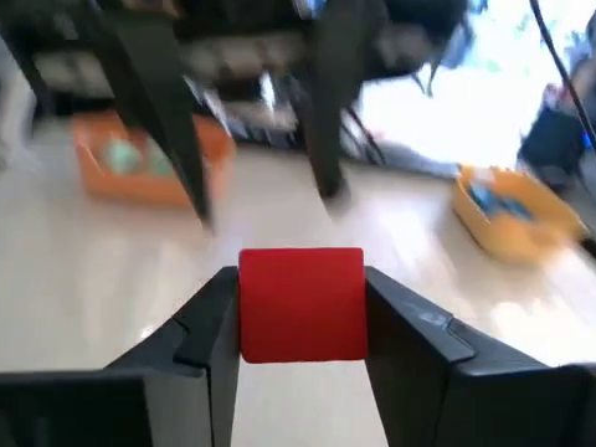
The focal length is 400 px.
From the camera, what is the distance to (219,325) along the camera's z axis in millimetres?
71

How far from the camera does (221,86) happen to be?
17.8 centimetres

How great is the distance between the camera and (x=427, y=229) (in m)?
0.506

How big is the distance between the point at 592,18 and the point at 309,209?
13.612ft

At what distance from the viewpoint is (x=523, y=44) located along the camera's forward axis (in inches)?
152.75

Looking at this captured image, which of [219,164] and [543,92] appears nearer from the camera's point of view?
[219,164]

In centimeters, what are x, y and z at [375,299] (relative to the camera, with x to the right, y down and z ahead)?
(1.7, 1.7, 9.2)

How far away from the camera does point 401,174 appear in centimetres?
62.1

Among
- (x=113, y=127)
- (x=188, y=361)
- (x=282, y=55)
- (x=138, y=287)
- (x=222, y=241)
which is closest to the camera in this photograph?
(x=188, y=361)

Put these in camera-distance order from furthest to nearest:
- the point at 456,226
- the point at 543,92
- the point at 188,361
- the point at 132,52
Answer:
the point at 543,92 → the point at 456,226 → the point at 132,52 → the point at 188,361

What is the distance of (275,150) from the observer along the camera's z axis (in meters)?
0.586

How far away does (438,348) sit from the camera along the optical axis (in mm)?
68

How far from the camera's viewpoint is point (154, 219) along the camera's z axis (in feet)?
1.300

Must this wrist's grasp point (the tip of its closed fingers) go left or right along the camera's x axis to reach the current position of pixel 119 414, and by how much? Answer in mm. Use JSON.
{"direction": "left", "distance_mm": 18}

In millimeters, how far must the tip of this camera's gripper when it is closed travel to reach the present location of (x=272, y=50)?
109

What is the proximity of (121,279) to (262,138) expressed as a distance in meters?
0.318

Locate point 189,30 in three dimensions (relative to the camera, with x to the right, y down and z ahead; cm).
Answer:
(-4.4, -7.8, 15.8)

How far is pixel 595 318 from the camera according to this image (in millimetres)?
435

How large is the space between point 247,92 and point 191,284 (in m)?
0.202

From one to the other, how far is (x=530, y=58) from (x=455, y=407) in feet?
15.450

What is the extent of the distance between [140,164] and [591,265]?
0.559 metres

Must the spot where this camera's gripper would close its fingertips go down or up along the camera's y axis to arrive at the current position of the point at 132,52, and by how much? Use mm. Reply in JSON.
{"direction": "up", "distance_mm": 75}

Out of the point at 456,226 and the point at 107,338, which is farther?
the point at 456,226

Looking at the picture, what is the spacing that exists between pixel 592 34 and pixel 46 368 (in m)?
4.403

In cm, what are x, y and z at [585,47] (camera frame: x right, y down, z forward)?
(234.9, -144.1, 342.7)

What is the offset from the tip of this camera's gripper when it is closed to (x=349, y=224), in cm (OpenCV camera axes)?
(5.7, -1.7, 36.5)

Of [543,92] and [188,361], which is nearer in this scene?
[188,361]
